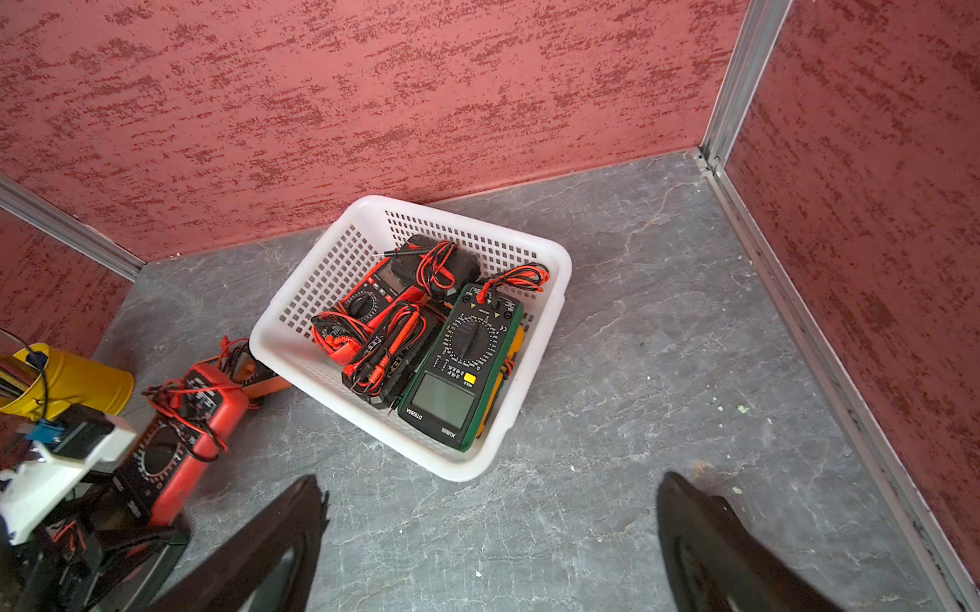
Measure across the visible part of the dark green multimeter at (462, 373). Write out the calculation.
Physical size ≈ 16.6 cm
Opposite edges: (431, 436), (502, 294)
Size in the image = sqrt((502 - 431)^2 + (436 - 294)^2) = 159 px
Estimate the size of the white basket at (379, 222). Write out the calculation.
Physical size ≈ 26.5 cm
Opposite edges: (355, 424), (474, 220)
Size in the image = sqrt((474 - 355)^2 + (424 - 220)^2) = 236 px
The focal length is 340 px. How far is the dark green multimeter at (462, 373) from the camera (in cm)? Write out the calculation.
Distance = focal length * physical size / size in the image = 340 * 16.6 / 159 = 35.5 cm
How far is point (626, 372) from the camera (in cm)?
42.0
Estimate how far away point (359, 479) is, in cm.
42.4
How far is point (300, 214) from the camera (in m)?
0.687
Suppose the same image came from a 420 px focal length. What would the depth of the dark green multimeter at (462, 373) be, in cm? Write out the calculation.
Distance = focal length * physical size / size in the image = 420 * 16.6 / 159 = 43.8 cm
